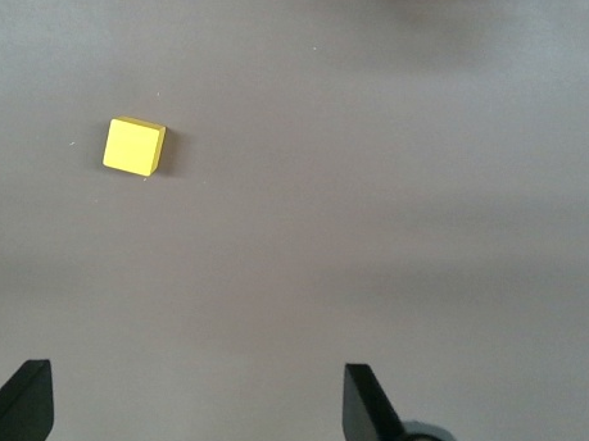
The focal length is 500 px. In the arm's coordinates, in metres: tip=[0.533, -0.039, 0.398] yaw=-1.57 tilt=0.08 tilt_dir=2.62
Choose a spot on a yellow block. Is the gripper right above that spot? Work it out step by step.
Yellow block: pixel (134, 139)
Spot straight below the gripper: (237, 181)
Error right in the image ≈ -0.102 m
Error up in the image ≈ 0.052 m
Image right, in the arm's axes = (cos(yaw), sin(yaw)) = (cos(-1.57), sin(-1.57)) = (0.001, -1.000)
Image up, in the arm's axes = (-sin(yaw), cos(yaw)) = (1.000, 0.001)
Move = error right × image right + error up × image up = -0.102 × (0.001, -1.000) + 0.052 × (1.000, 0.001) = (0.052, 0.102) m
Goal = tip + move = (0.533, -0.039) + (0.052, 0.102) = (0.585, 0.063) m
Length of the move = √(0.052² + 0.102²) = 0.114 m
Lined up (within 0.02 m)? 0.114 ≥ 0.02, so no
